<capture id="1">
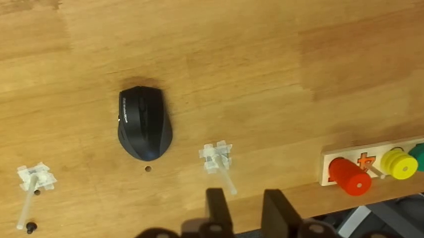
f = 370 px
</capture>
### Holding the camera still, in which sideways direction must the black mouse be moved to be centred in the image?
right

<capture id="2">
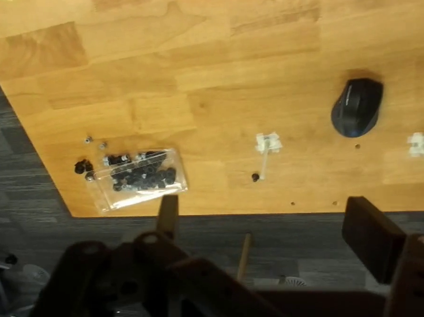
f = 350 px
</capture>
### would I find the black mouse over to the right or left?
right

